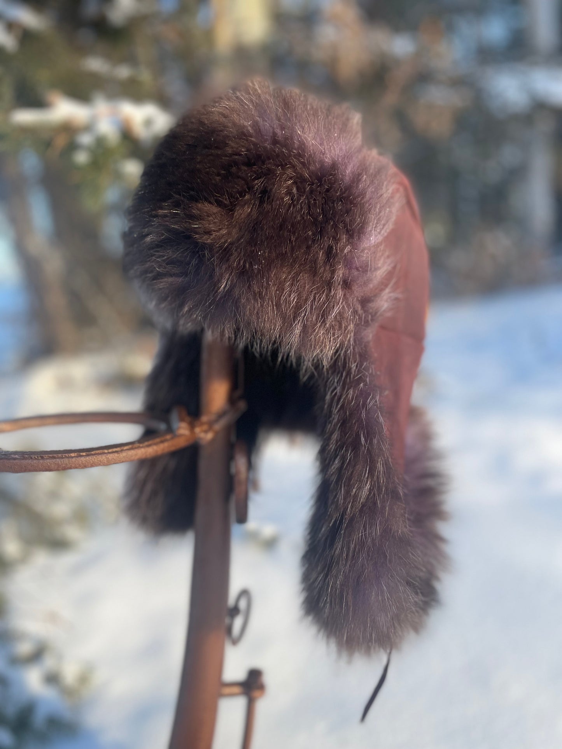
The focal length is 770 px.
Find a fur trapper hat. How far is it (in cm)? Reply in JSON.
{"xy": [300, 337], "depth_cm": 48.3}
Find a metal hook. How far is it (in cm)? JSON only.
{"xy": [235, 613], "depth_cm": 56.9}
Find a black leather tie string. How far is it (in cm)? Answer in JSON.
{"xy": [377, 687], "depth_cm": 50.6}
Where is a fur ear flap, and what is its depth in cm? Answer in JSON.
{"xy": [370, 522], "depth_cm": 48.2}
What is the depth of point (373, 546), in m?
0.481
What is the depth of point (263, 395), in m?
0.634
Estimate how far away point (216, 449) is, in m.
0.557
